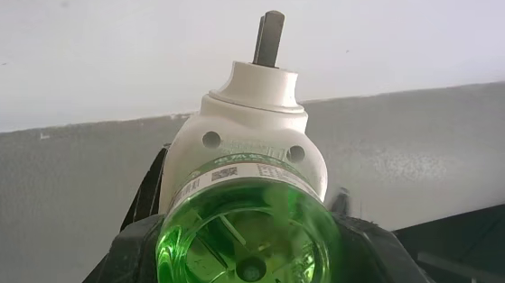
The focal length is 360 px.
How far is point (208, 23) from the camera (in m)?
0.305
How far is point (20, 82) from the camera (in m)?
0.374
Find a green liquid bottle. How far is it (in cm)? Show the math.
Position in the image: (247, 251)
Endpoints: (160, 233), (334, 263)
Size in pixels = √((334 - 160)² + (263 - 233)²) = 177 px
True size ≈ 4.0 cm
Depth = focal length × true size / size in pixels = 360 × 4.0 / 177 = 8.1 cm
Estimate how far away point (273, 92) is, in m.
0.098
